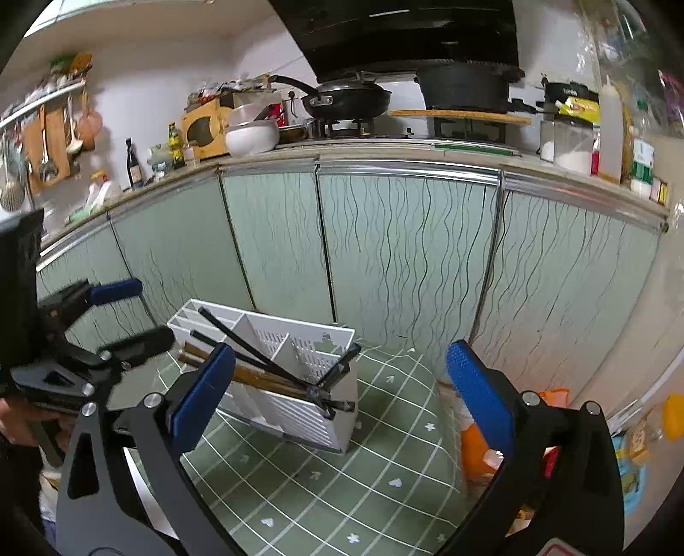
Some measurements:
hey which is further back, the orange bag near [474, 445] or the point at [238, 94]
The point at [238, 94]
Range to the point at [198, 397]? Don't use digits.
Seven centimetres
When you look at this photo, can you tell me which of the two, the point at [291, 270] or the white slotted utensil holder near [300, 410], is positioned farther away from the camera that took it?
The point at [291, 270]
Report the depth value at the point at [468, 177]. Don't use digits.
Forty-five centimetres
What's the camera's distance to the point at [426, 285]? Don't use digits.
Sixty-three centimetres
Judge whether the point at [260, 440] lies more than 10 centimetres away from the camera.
Yes
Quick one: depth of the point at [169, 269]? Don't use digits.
Seventy-seven centimetres
